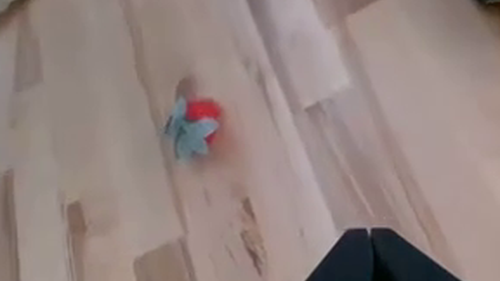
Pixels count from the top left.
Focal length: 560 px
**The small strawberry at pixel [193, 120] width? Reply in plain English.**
Measured across, the small strawberry at pixel [193, 120] comes to 3.1 cm.

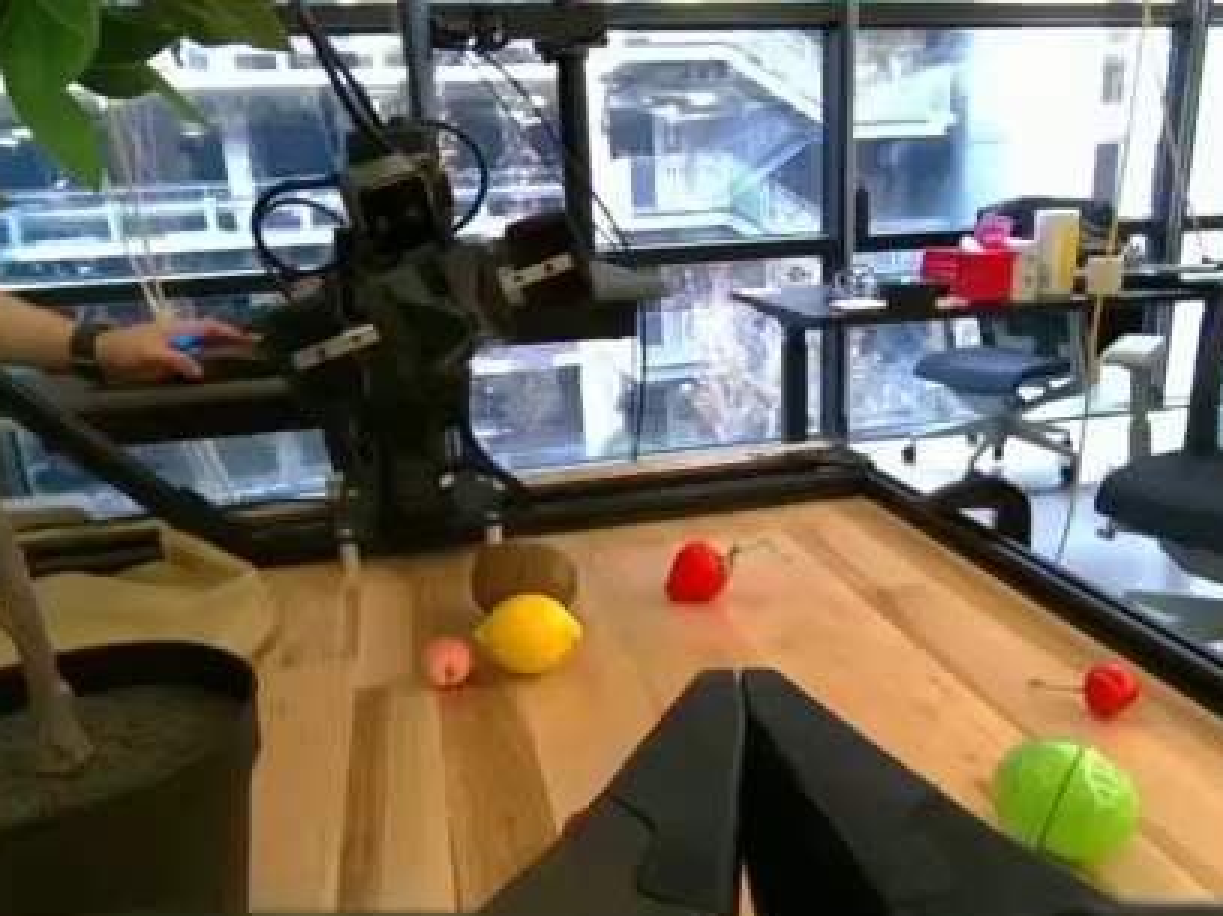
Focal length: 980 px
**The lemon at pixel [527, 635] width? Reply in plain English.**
Measured across, the lemon at pixel [527, 635] comes to 4.3 cm.

